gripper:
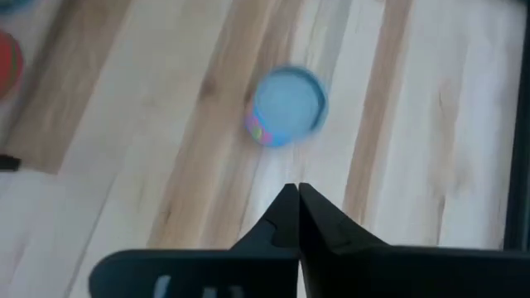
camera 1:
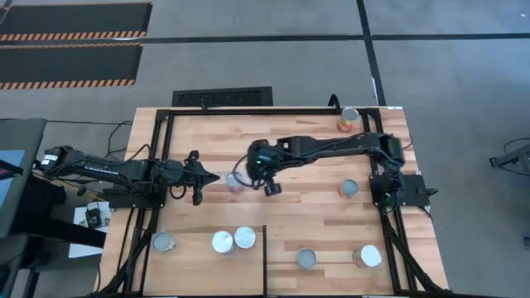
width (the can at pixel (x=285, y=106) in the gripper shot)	6 centimetres.
